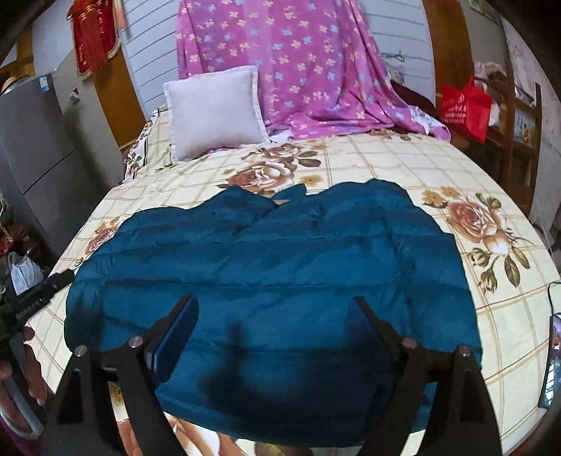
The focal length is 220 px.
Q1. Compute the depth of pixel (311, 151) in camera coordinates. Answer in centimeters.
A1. Depth: 58.8 centimeters.

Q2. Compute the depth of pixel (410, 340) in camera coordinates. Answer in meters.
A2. Roughly 0.066 meters from the viewpoint.

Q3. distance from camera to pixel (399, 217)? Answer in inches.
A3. Looks like 8.2 inches.

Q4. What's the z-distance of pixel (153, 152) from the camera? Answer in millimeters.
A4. 897 millimeters or so.

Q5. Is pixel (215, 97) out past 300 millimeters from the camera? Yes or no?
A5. yes

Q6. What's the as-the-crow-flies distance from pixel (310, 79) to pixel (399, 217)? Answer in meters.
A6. Straight line: 0.897 meters.

